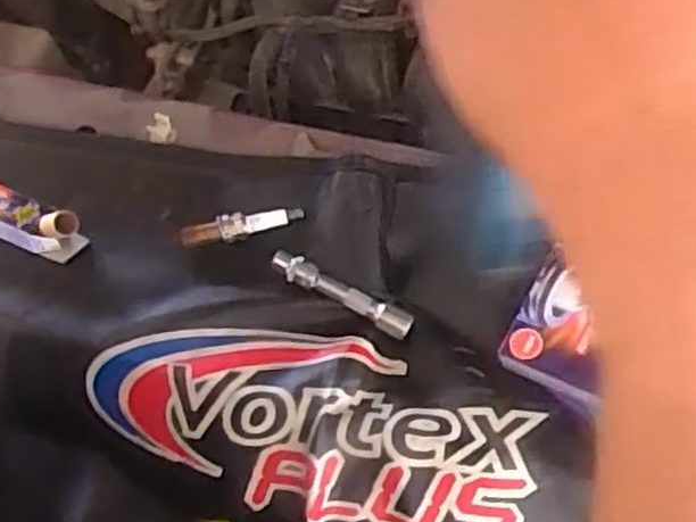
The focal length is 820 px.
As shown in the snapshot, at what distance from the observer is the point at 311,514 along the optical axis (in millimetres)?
468

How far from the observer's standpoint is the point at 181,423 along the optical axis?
18.84 inches

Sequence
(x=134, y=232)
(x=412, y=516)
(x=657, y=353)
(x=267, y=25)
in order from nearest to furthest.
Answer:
(x=657, y=353), (x=412, y=516), (x=134, y=232), (x=267, y=25)

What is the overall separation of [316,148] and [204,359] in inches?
6.33

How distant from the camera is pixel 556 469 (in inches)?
17.16

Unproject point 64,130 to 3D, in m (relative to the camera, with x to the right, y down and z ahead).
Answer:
(-0.192, -0.089, 0.557)

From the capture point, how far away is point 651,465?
0.15 m

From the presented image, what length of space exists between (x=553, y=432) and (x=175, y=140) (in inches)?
12.00

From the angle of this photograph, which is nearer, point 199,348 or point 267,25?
point 199,348

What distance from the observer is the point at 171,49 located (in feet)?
2.23

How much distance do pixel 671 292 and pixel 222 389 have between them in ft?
1.20

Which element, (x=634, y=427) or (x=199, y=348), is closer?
(x=634, y=427)

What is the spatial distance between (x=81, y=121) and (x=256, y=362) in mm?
218

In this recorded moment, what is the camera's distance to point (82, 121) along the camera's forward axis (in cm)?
55.9

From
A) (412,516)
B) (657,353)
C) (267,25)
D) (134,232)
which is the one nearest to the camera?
(657,353)

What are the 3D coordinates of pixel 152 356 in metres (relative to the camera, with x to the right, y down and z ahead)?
(-0.114, 0.056, 0.478)

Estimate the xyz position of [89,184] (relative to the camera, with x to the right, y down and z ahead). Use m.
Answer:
(-0.171, -0.050, 0.540)

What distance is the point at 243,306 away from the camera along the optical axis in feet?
1.60

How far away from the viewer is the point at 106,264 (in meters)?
0.51

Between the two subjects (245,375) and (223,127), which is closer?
(245,375)

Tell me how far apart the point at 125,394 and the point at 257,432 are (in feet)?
0.28

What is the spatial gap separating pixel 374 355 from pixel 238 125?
0.621 feet

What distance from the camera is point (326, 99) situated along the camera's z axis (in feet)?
2.22
